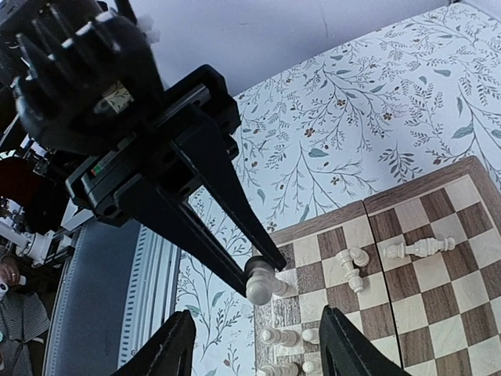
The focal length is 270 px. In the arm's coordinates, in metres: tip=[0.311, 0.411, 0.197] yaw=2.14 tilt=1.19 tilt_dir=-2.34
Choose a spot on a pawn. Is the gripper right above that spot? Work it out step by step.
Pawn: pixel (310, 336)
Spot straight below the gripper: (352, 343)
Offset right in the image: about -0.026 m
Offset up in the image: about 0.009 m
Image right, in the arm's axes = (cos(yaw), sin(yaw)) = (cos(2.14), sin(2.14)) = (-0.539, 0.842)
Image up, in the arm's axes = (-sin(yaw), cos(yaw)) = (-0.842, -0.539)
Move = offset right * image right + offset up * image up = -0.026 * (-0.539, 0.842) + 0.009 * (-0.842, -0.539) = (0.006, -0.027) m
Goal = tip + move = (0.311, 0.411) + (0.006, -0.027) = (0.317, 0.384) m
Distance to move = sqrt(0.006^2 + (-0.027)^2) = 0.028 m
Lined up (within 0.02 m)? 0.028 >= 0.02, so no
